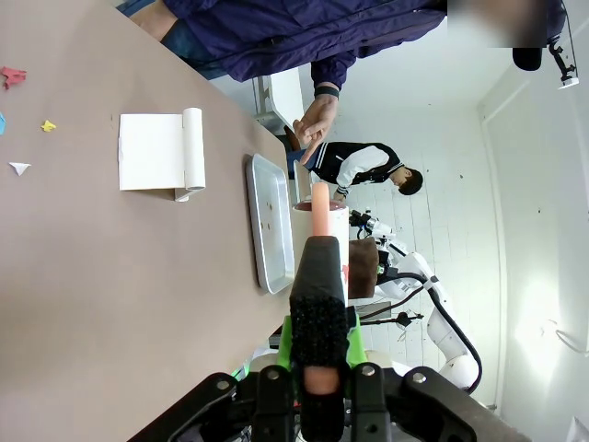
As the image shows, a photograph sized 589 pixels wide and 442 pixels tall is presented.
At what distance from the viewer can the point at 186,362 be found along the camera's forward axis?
469 millimetres

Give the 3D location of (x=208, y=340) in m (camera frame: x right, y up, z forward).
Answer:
(-0.150, -0.198, 0.545)

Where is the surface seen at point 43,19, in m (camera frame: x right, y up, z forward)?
(-0.274, 0.225, 0.237)

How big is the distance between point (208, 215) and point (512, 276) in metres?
3.490

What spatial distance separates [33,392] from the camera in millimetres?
208

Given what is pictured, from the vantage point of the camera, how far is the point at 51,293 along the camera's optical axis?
10.22 inches

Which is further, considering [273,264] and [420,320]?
[420,320]

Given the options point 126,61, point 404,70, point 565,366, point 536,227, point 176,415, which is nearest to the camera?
point 176,415

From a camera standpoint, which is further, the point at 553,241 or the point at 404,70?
the point at 404,70

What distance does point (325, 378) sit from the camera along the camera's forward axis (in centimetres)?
10.3

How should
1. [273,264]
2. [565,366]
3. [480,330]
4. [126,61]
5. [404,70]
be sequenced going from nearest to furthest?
[126,61]
[273,264]
[565,366]
[404,70]
[480,330]

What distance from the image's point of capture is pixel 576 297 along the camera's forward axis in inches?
71.06

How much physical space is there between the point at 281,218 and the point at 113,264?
2.387 feet

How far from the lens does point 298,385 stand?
0.344 ft

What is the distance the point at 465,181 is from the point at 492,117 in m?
0.814

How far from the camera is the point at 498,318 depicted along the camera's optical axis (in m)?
3.284

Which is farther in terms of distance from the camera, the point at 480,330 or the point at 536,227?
the point at 480,330

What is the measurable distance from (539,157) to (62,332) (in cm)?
309.5

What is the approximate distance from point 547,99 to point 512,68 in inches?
25.29

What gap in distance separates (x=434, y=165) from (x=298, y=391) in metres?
3.909

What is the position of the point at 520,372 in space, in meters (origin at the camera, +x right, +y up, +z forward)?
(2.330, -1.516, 2.665)

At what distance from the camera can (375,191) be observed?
3.805 m

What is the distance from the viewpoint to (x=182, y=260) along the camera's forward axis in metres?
0.504
